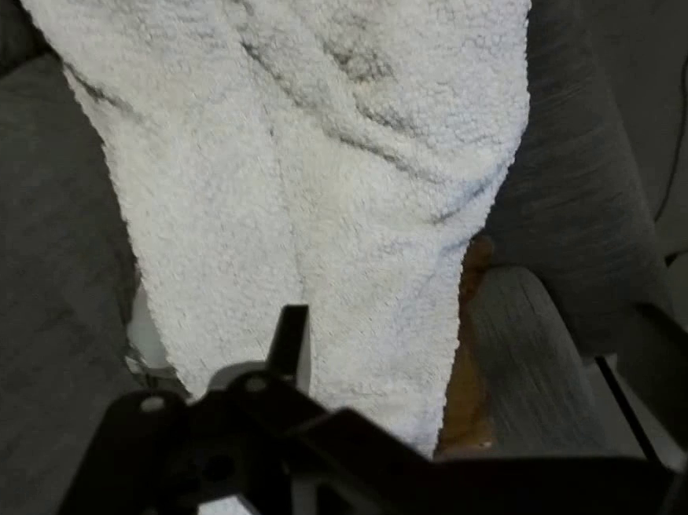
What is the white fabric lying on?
Dark grey upholstered furniture
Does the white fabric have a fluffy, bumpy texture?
Yes, its surface looks fluffy and bumpy.
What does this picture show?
A fluffy white blanket or towel is draped over dark grey upholstered furniture, with a black gripper in the foreground.
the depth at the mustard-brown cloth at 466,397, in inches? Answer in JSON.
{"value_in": 28.9}
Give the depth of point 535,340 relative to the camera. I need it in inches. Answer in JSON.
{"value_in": 31.3}
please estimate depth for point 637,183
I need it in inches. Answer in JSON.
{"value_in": 32.8}
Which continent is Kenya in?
Kenya is in Africa.
